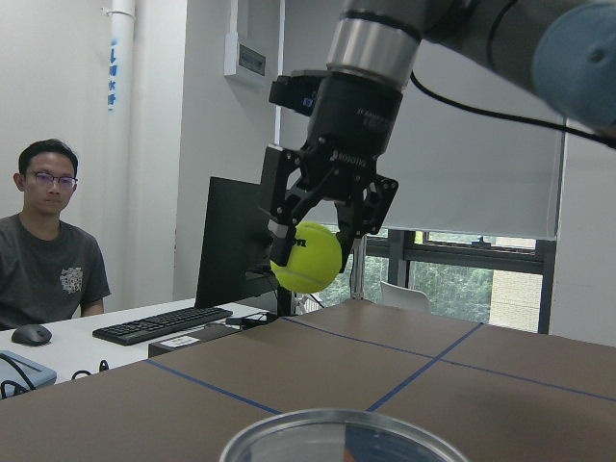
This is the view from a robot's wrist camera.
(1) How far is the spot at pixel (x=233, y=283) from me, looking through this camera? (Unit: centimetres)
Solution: 116.0
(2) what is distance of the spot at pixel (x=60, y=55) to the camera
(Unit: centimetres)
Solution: 240.1
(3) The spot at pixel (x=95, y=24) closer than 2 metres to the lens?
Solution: no
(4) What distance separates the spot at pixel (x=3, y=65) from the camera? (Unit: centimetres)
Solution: 218.6
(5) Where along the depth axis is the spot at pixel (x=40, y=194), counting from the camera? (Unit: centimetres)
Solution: 151.4
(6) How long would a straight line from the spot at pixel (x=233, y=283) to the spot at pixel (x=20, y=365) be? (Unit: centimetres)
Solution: 48.8
